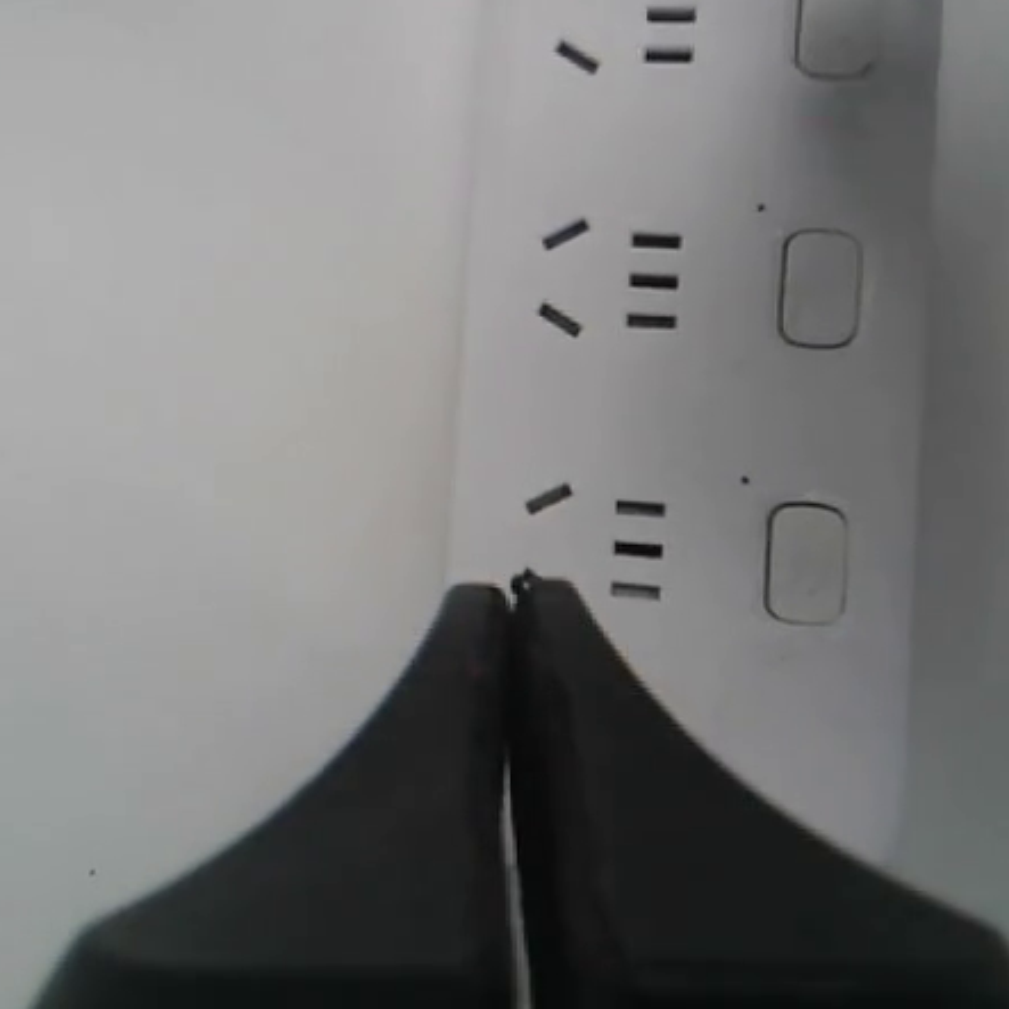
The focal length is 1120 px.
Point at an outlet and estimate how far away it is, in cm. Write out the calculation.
Location: (695, 269)
Endpoints: (466, 368), (921, 391)
Apparent span = √((921 − 466)² + (391 − 368)²) = 456 px
Real span ≈ 7.1 cm
Distance = focal length × real span ÷ apparent span = 1120 × 7.1 ÷ 456 = 17.4 cm
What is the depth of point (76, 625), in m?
0.21
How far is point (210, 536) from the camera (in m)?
0.21
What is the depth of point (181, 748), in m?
0.21
